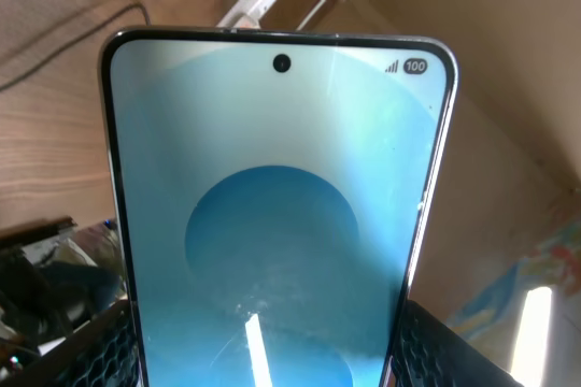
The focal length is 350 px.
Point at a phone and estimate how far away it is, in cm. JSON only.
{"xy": [279, 128], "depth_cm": 7.2}
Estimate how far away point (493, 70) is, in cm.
67.4
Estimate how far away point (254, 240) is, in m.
0.080
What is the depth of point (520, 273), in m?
2.382
